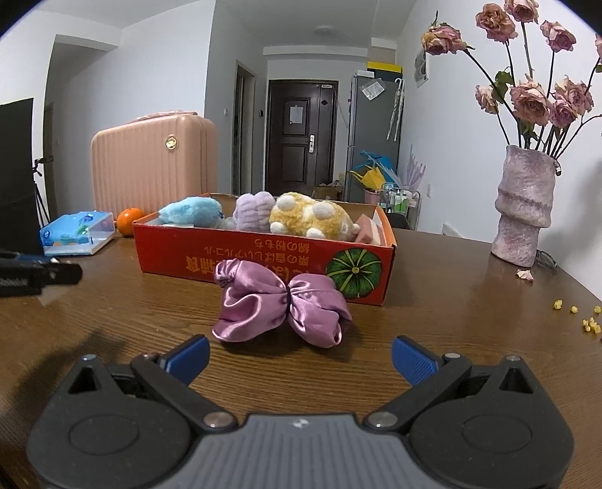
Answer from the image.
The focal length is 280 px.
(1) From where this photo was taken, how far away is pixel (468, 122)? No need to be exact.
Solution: 105cm.
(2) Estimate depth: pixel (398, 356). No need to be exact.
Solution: 12cm.
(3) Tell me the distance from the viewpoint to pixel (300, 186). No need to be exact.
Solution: 475cm.
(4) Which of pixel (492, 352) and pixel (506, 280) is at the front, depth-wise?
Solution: Pixel (492, 352).
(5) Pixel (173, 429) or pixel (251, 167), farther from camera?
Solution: Pixel (251, 167).
